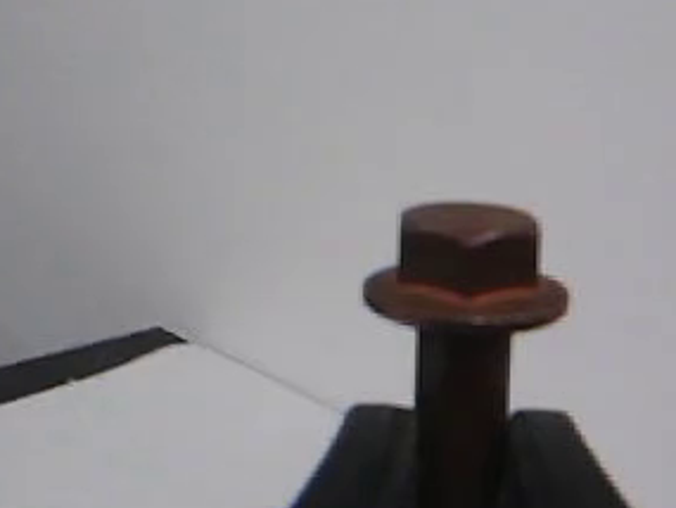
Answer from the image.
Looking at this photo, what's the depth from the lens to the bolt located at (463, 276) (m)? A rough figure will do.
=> ~0.11 m
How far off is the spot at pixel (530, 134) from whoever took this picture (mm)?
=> ~784 mm
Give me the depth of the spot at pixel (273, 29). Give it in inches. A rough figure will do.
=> ~34 in
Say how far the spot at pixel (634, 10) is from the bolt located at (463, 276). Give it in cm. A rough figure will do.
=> ~67 cm
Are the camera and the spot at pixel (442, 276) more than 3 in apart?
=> yes
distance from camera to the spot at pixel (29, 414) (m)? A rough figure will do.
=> ~0.74 m
